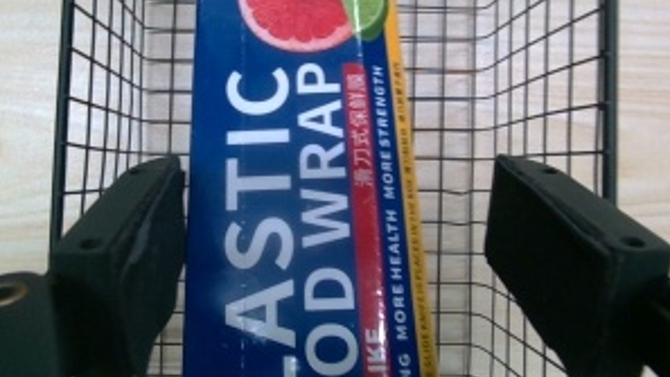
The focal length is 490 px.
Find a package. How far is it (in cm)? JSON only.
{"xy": [310, 342], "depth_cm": 9.2}
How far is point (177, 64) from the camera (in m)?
0.201
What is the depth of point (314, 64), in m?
0.110
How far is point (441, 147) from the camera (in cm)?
20.6
